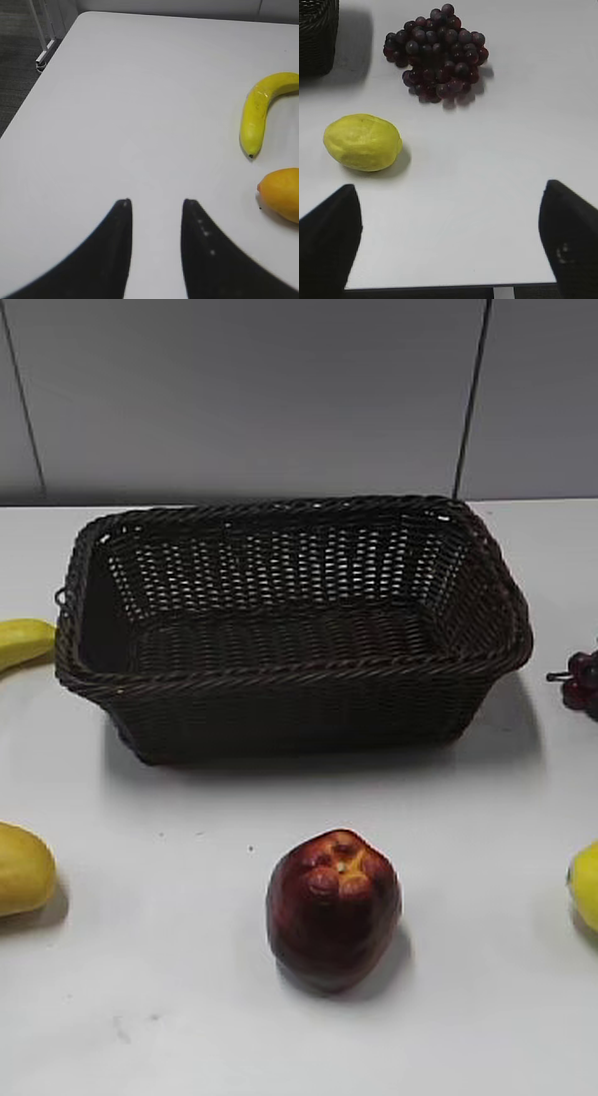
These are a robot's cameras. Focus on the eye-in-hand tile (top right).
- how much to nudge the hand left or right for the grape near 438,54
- Best guess: 1.2 cm to the left.
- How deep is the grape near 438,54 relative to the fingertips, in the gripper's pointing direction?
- 34.4 cm from the fingertips.
